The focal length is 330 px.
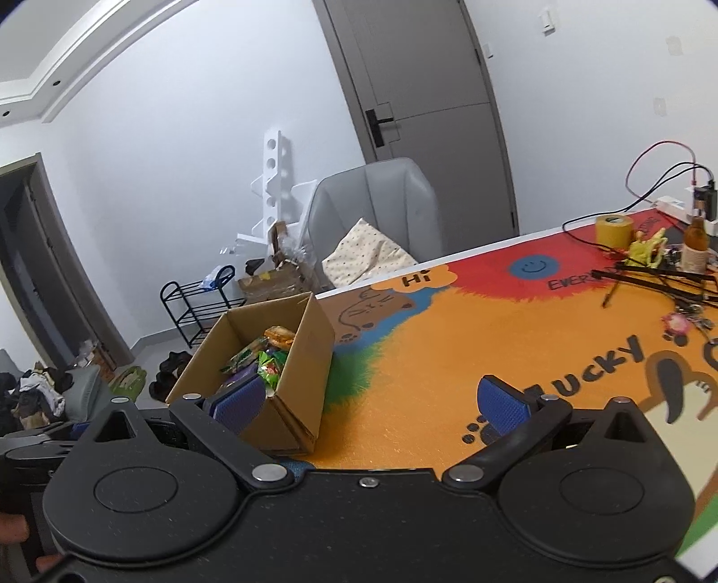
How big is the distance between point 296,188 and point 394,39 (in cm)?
110.9

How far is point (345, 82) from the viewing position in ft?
5.526

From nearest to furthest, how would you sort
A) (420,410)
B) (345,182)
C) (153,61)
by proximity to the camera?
1. (420,410)
2. (345,182)
3. (153,61)

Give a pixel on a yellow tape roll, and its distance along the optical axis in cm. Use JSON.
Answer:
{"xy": [614, 230], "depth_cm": 47.7}

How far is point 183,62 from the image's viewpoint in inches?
60.33

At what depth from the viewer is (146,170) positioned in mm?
1856

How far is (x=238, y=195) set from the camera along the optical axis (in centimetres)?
198.0

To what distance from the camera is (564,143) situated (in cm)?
115.6

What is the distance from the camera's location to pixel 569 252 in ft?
1.802

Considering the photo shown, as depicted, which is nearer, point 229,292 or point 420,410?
point 420,410

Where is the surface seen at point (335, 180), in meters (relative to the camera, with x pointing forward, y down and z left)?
(1.214, -0.434, 0.125)

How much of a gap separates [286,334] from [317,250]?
80.6 centimetres

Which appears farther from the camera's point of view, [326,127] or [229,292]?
[229,292]

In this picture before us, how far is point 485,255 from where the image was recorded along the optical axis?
0.637 metres

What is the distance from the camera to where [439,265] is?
65.7 cm

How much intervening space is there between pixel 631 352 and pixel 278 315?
48.5 centimetres

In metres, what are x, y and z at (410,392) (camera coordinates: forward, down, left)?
(0.388, 0.115, -0.050)

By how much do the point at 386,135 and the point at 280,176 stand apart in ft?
2.246

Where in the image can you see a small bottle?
(694, 242)
